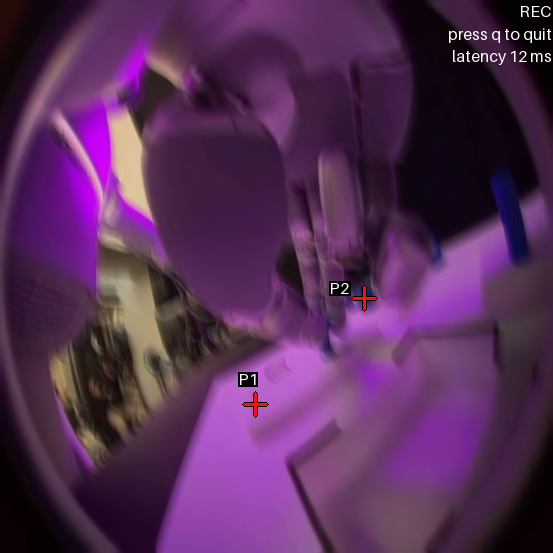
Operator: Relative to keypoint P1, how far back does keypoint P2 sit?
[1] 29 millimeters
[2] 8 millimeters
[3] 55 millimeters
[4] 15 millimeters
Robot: 3
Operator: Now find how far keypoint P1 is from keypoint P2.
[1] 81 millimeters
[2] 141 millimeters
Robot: 2
